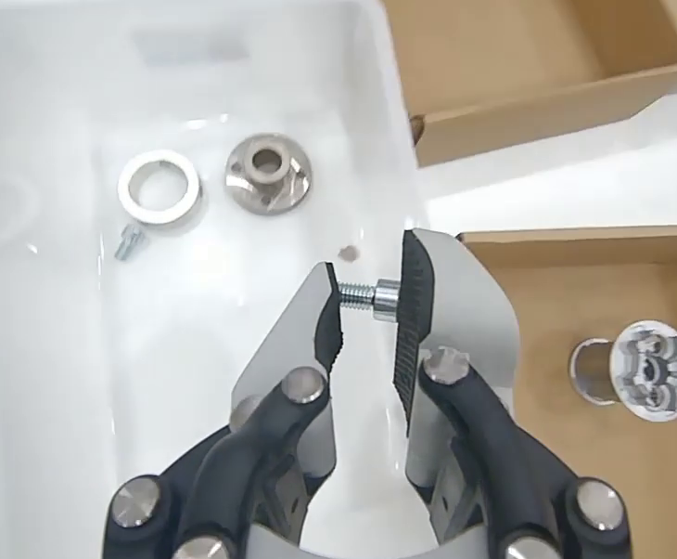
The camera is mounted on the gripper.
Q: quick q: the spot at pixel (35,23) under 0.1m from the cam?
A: no
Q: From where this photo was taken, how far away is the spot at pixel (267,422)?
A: around 0.082m
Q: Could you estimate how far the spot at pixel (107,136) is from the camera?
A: around 0.307m
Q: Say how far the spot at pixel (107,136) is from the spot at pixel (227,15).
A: around 0.124m
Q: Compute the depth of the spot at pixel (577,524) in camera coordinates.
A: around 0.070m
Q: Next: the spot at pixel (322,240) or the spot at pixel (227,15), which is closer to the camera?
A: the spot at pixel (227,15)
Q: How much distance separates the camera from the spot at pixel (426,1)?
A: around 0.339m
